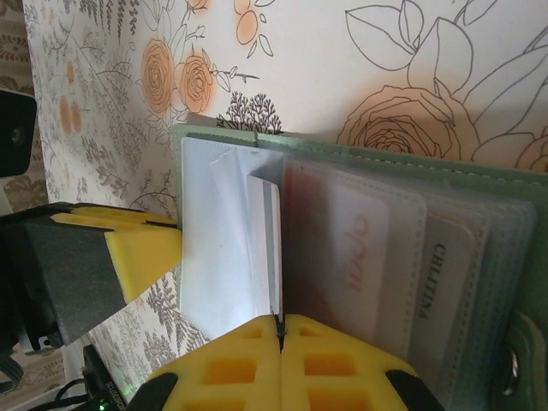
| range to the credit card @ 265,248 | 0.110 metres |
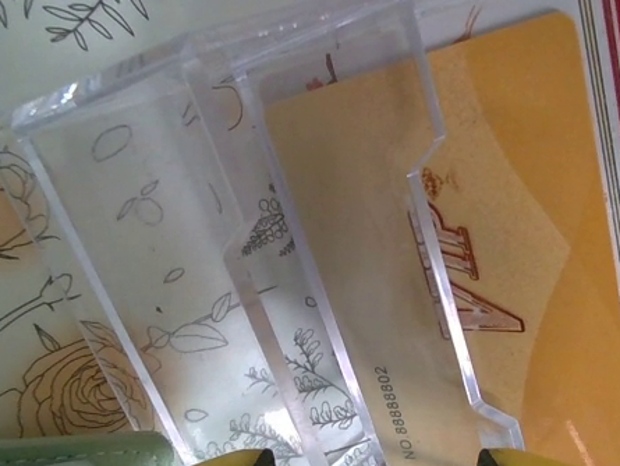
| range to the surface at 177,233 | 0.115 metres |
